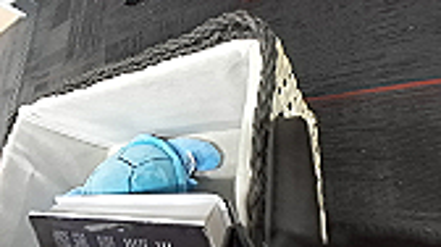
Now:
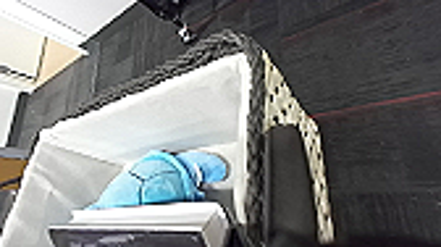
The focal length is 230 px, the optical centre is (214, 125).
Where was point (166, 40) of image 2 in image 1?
[109, 0]
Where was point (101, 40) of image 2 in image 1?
[40, 1]
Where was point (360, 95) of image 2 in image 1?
[339, 79]
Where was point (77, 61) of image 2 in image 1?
[13, 25]
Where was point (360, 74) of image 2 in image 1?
[342, 49]
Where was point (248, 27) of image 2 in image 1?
out of view
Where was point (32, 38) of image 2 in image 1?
out of view
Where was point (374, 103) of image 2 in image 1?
[357, 91]
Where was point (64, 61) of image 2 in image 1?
[2, 25]
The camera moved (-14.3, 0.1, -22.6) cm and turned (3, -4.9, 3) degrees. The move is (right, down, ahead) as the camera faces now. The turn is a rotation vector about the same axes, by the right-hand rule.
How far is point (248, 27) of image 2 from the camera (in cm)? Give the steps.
Match in image 1: out of view, so can't triangulate
Depth by eye ≈ 101.4 cm
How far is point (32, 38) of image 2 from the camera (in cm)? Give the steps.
Match in image 1: out of view, so can't triangulate
Depth by eye ≈ 273.6 cm
